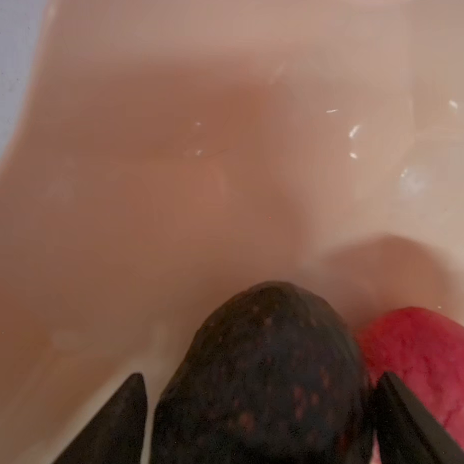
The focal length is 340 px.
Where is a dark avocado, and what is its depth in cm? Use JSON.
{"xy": [263, 421], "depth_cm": 7.0}
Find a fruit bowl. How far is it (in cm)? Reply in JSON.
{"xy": [407, 126], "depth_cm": 10.3}
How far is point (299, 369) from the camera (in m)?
0.075
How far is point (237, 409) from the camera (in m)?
0.070
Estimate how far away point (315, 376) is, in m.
0.075
